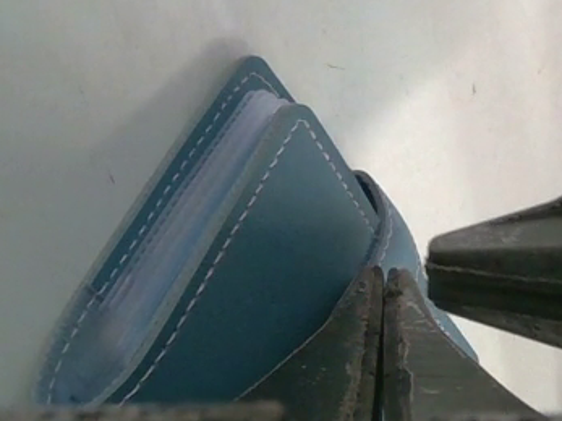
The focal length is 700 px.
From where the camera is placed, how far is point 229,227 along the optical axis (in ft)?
0.395

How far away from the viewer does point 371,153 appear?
7.30 inches

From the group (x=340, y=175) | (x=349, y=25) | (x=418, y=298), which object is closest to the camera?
(x=418, y=298)

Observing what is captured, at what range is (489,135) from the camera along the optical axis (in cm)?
23.8

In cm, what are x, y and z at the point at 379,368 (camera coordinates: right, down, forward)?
(1.4, 2.2, 9.5)

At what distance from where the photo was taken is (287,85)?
159 millimetres

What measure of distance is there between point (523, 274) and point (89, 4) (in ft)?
0.292

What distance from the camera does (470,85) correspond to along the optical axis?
225 millimetres

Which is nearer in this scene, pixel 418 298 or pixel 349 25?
pixel 418 298

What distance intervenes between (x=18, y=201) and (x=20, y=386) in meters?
0.029

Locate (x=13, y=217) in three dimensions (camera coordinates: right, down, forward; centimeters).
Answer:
(-4.0, 0.1, 11.5)

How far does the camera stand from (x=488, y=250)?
13.0 centimetres

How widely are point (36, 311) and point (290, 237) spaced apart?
0.145ft

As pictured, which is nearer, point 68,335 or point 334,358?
point 334,358

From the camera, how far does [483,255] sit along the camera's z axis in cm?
13.0

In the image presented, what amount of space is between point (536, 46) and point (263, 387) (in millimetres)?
224

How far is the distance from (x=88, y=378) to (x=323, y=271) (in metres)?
0.047

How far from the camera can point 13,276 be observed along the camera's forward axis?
115mm

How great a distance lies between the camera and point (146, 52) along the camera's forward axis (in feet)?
0.429

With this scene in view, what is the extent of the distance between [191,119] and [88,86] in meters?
0.023

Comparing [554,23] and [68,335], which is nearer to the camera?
[68,335]

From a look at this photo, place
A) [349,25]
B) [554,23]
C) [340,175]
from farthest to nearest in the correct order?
[554,23] → [349,25] → [340,175]

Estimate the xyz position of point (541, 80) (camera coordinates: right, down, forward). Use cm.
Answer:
(10.7, -5.3, 27.1)
